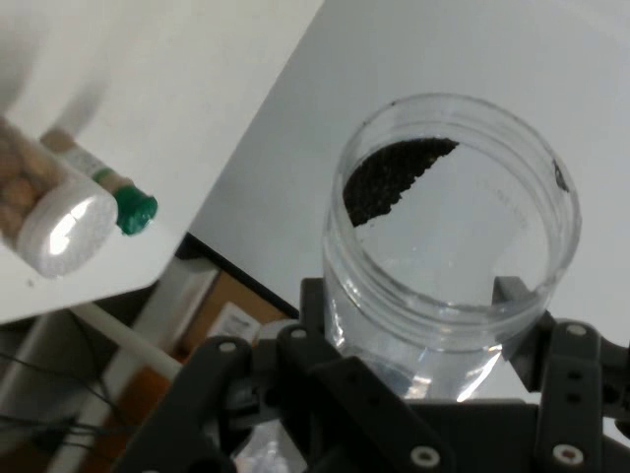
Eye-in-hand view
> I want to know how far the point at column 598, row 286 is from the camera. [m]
About 0.937 m
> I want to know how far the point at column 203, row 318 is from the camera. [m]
About 1.439 m
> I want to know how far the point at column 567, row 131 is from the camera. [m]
About 0.919 m
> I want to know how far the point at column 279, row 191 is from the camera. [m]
About 1.080 m
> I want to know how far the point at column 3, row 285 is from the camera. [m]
About 0.555 m
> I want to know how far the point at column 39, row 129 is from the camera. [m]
About 0.475 m
